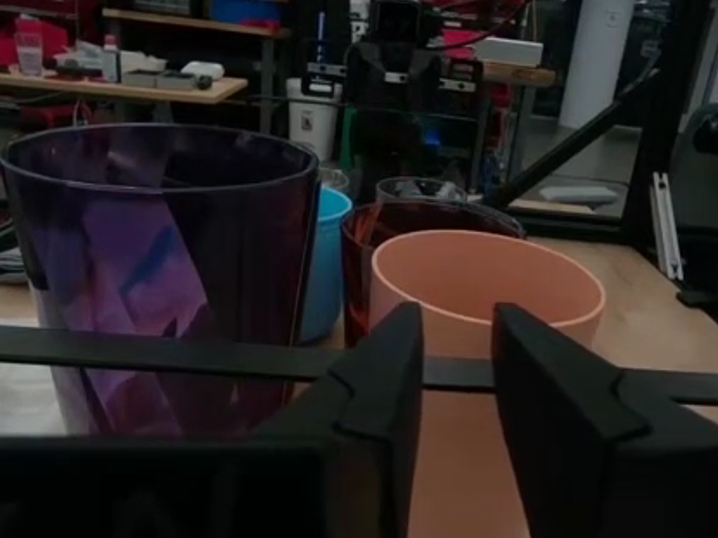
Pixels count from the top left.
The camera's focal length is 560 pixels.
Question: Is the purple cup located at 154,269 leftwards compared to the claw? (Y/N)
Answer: Y

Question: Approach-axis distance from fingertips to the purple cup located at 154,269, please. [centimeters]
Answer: 4.1 cm

